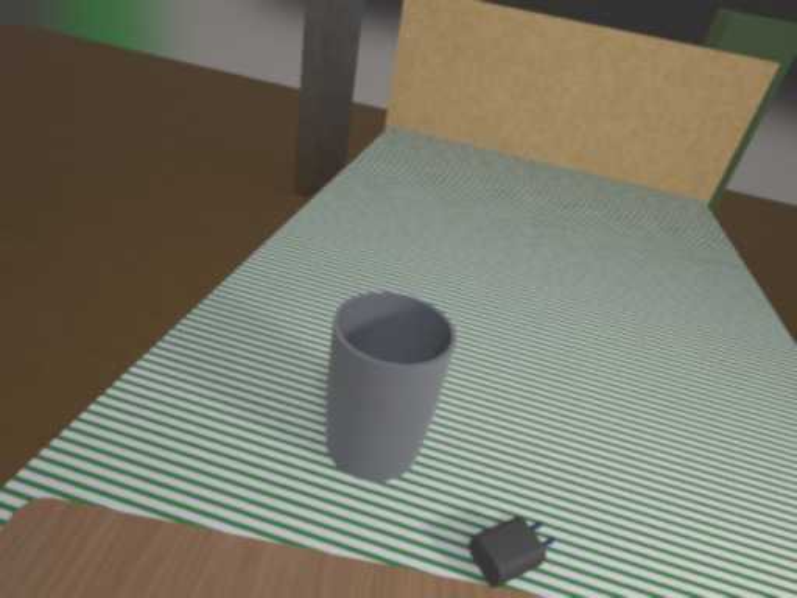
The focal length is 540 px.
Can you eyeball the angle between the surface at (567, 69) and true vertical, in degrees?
roughly 0 degrees
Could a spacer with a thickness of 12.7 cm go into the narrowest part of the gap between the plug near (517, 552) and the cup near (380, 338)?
no
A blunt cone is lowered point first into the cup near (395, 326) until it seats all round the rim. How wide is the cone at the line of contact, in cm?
roughly 7.6 cm
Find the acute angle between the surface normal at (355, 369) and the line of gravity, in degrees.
roughly 90 degrees
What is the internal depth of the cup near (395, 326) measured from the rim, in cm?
roughly 11.0 cm
